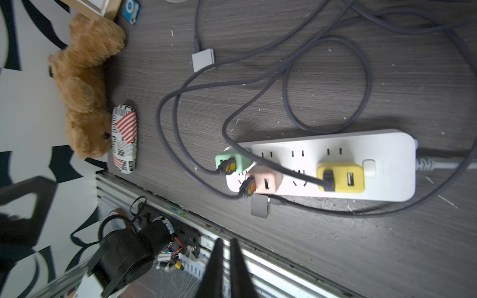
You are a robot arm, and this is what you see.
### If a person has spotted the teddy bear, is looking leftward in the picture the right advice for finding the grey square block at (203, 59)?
no

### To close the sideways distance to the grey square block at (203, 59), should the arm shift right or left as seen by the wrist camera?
left

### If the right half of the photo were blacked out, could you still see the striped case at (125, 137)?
yes

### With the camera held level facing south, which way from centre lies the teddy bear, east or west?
east

